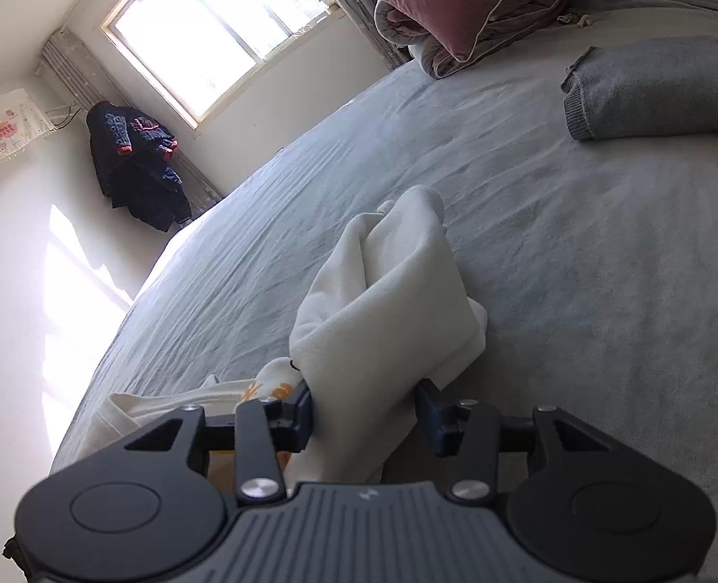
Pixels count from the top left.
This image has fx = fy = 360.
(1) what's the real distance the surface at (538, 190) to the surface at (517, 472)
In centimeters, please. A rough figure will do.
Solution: 24
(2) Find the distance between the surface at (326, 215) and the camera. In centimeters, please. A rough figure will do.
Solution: 54
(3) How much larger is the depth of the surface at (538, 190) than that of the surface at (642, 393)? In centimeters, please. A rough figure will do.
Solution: 15
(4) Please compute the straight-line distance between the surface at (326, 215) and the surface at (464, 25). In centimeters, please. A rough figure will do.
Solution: 47
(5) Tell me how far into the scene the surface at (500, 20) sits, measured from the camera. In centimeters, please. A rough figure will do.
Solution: 61
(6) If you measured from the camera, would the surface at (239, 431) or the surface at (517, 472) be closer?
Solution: surface at (239, 431)
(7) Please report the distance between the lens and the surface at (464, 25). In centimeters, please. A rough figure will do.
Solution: 53
